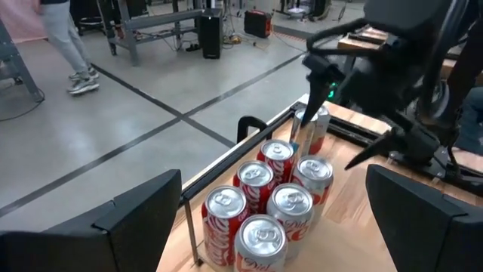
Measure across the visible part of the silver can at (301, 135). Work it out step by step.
Physical size ~ 5.5 cm
Endpoints: (290, 132), (311, 138)
Size in the image = sqrt((311 - 290)**2 + (138 - 132)**2) = 22 px
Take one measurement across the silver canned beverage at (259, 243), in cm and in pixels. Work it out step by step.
Physical size ~ 6.0 cm
Endpoints: (235, 243), (287, 243)
Size in the image = 287 - 235 = 52 px
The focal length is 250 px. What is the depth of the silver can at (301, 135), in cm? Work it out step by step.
Depth = focal length * physical size / size in the image = 250 * 5.5 / 22 = 62.5 cm
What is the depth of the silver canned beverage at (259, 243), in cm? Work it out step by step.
Depth = focal length * physical size / size in the image = 250 * 6.0 / 52 = 28.8 cm
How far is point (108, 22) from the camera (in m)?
3.47
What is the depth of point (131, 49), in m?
3.28
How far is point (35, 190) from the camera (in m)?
1.59
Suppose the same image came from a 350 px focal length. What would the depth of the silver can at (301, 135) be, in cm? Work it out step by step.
Depth = focal length * physical size / size in the image = 350 * 5.5 / 22 = 87.5 cm
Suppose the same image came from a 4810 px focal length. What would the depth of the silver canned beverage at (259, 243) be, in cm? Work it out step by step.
Depth = focal length * physical size / size in the image = 4810 * 6.0 / 52 = 555.0 cm
